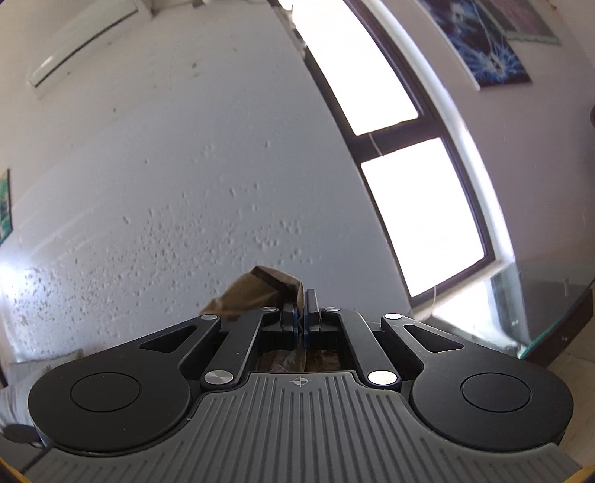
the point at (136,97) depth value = 85.6 cm
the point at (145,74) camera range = 86.0 cm
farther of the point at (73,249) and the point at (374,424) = The point at (73,249)
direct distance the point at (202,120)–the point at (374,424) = 101.0 cm
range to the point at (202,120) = 86.7 cm
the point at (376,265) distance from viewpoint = 88.9 cm
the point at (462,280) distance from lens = 101.4 cm
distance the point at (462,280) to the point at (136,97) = 152.4 cm
